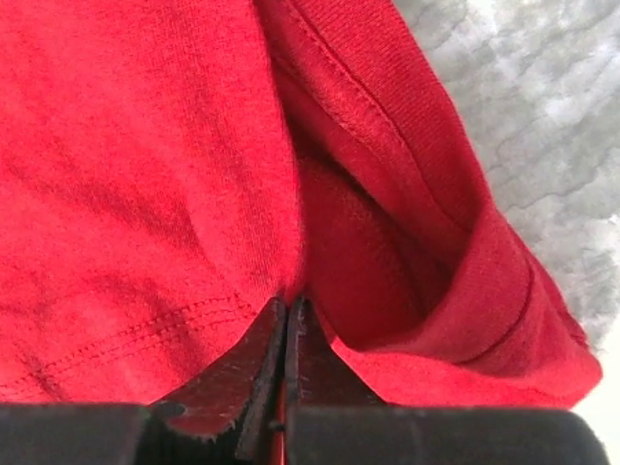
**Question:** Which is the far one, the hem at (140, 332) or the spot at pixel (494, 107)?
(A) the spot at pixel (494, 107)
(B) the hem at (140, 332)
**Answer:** B

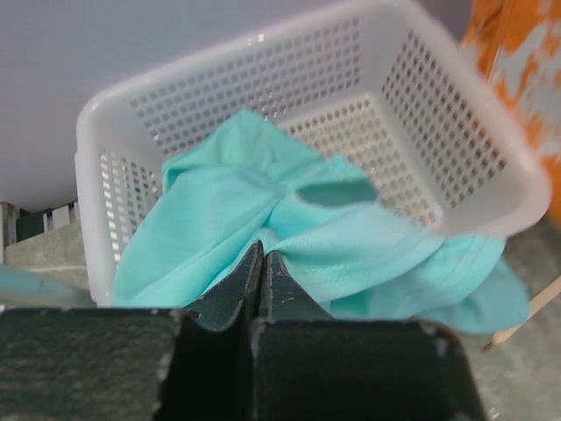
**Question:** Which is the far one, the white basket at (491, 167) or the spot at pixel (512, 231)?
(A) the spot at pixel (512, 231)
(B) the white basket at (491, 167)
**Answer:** B

